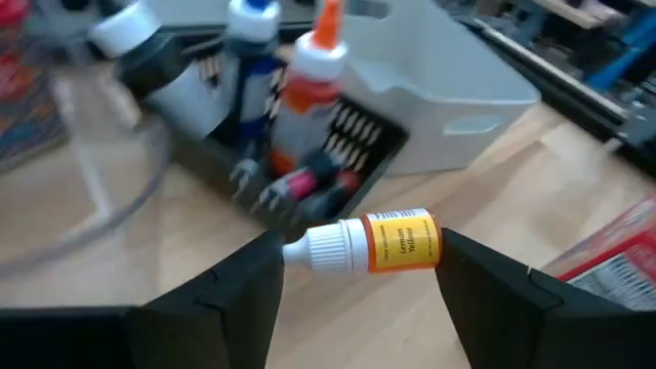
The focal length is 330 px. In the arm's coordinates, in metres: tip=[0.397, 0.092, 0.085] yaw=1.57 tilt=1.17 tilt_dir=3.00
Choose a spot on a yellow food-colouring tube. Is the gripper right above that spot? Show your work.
Yellow food-colouring tube: at (374, 244)
Where the gripper would land: (361, 245)
Offset right in the picture ≈ -0.001 m
Offset up in the picture ≈ -0.008 m
Picture right, in the arm's axes = (cos(yaw), sin(yaw)) = (cos(1.57), sin(1.57)) = (0.001, 1.000)
Picture up, in the arm's axes = (-sin(yaw), cos(yaw)) = (-1.000, 0.001)
Move = offset right * picture right + offset up * picture up = -0.001 * (0.001, 1.000) + (-0.008) * (-1.000, 0.001) = (0.008, -0.001) m
Target = tip + move = (0.397, 0.092) + (0.008, -0.001) = (0.405, 0.091) m
Length of the move = sqrt(0.008^2 + (-0.001)^2) = 0.008 m
Lined up (within 0.02 m)? 0.008 < 0.02, so yes
